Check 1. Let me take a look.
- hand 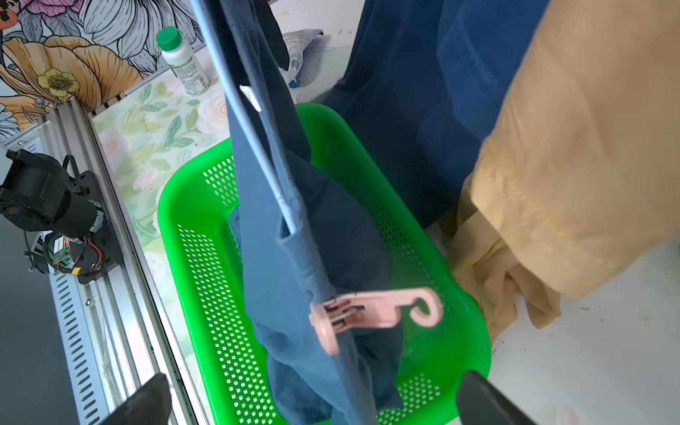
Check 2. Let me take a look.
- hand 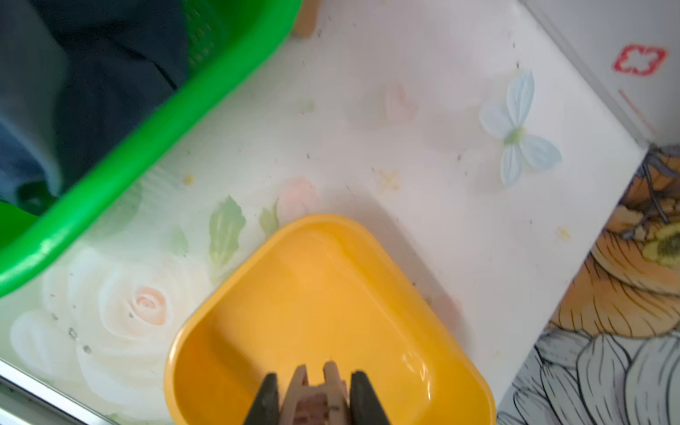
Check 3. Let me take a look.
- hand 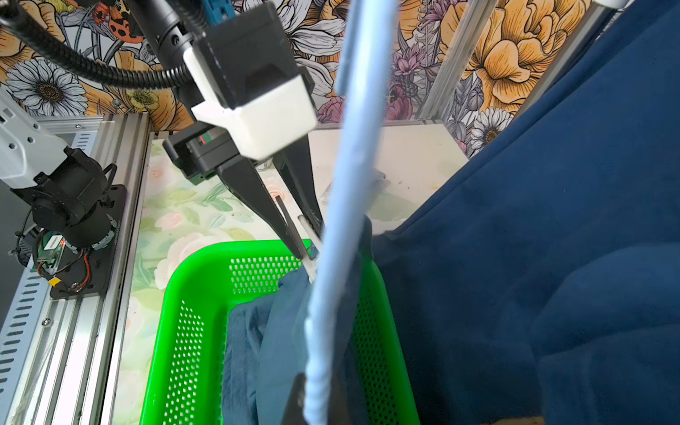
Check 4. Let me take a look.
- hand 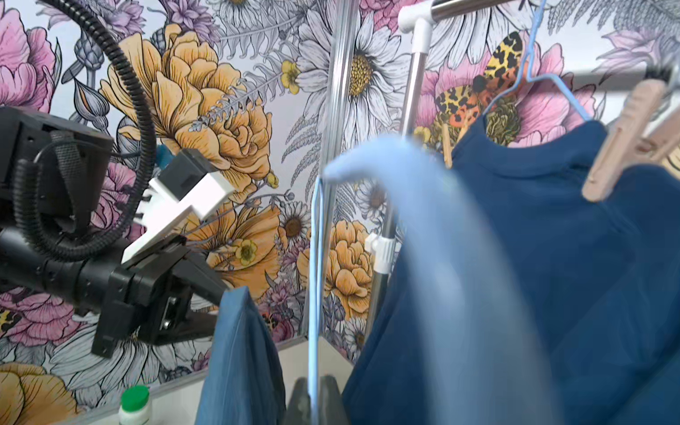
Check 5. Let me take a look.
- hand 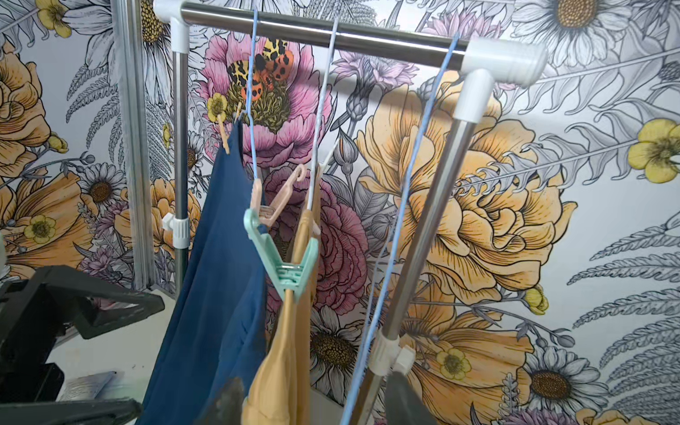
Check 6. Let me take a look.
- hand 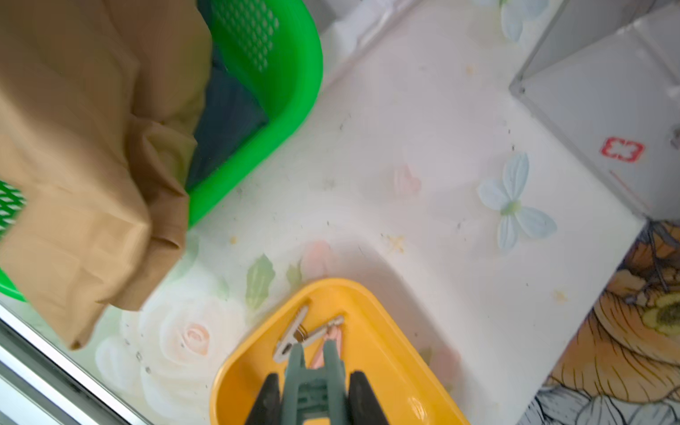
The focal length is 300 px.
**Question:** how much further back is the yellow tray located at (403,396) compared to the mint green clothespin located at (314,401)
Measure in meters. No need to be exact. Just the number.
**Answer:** 0.24

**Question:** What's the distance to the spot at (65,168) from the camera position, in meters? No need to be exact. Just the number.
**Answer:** 0.12

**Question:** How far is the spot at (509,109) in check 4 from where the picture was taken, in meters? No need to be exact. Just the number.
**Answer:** 0.50

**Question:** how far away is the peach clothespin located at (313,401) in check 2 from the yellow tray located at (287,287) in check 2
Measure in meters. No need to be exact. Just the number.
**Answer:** 0.17

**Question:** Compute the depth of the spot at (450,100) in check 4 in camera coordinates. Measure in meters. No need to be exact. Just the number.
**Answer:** 0.57

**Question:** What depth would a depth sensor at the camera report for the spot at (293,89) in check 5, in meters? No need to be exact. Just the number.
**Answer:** 0.55

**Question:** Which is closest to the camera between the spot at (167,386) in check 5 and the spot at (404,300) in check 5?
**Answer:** spot at (404,300) in check 5

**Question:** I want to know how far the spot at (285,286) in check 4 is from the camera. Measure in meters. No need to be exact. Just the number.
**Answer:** 0.84

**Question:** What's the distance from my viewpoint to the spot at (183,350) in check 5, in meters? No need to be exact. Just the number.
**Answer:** 0.49

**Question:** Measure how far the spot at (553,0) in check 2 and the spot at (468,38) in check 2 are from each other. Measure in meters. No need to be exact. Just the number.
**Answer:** 0.09

